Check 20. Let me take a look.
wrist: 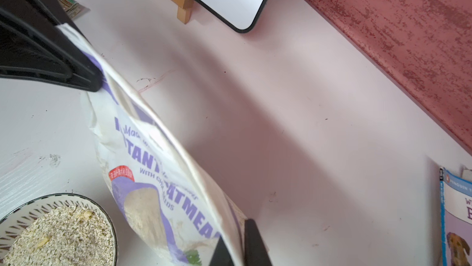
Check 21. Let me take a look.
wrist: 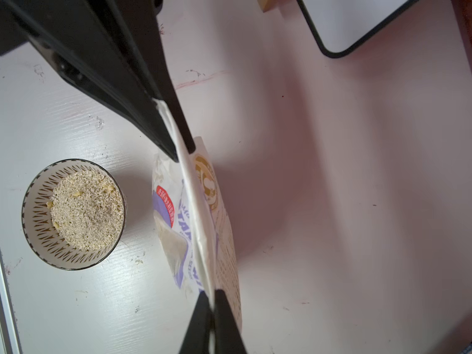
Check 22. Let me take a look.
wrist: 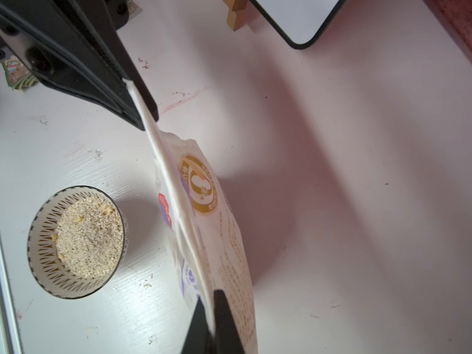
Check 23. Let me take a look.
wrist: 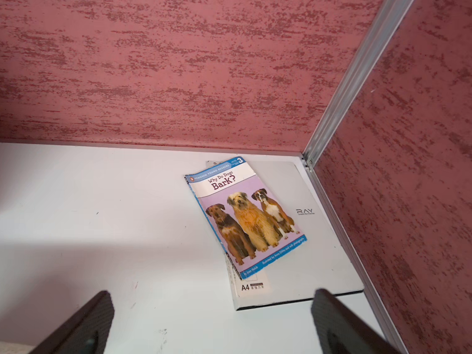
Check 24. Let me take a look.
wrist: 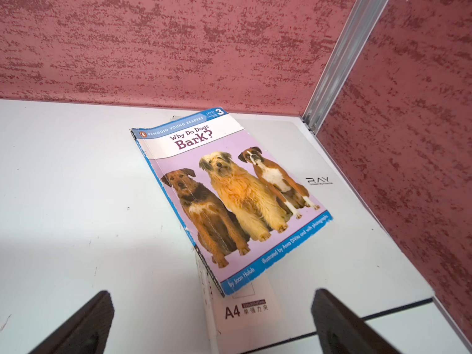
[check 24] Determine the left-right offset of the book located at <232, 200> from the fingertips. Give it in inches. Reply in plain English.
Probably 0.9 inches right.
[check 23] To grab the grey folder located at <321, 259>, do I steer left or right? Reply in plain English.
Easy: right.
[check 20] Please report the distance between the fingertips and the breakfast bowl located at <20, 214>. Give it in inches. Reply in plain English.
approx 8.7 inches
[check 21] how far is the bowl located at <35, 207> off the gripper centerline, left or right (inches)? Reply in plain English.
Around 7.9 inches left.
